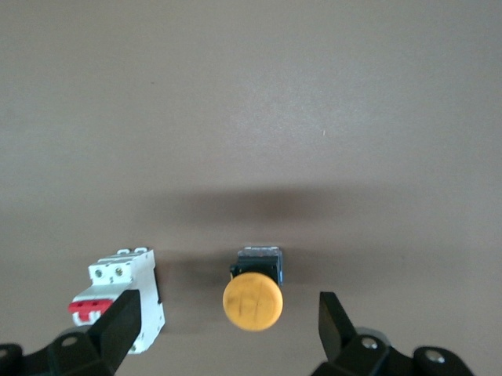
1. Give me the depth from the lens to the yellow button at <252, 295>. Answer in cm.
around 19.4 centimeters
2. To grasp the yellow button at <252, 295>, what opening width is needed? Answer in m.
around 0.039 meters
